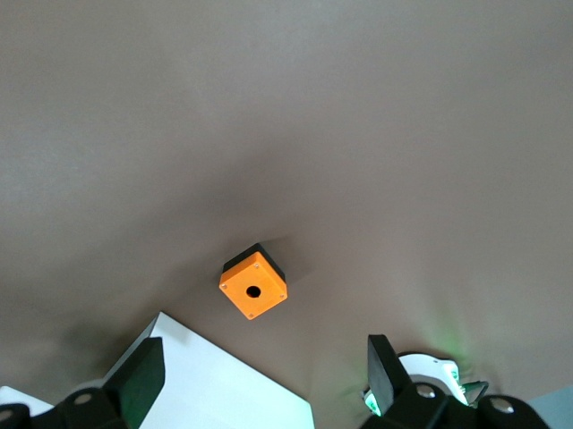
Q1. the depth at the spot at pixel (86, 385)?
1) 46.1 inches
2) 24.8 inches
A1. 2

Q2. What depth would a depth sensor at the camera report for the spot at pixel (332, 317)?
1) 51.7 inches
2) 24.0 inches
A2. 2

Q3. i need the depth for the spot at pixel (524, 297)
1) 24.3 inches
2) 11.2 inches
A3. 1

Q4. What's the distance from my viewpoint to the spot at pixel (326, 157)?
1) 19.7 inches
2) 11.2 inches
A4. 1

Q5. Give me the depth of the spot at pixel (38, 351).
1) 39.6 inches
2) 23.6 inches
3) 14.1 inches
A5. 2

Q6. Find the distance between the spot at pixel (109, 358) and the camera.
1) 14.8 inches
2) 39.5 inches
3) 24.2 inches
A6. 3

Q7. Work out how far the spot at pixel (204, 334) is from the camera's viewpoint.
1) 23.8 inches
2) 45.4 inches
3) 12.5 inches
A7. 1

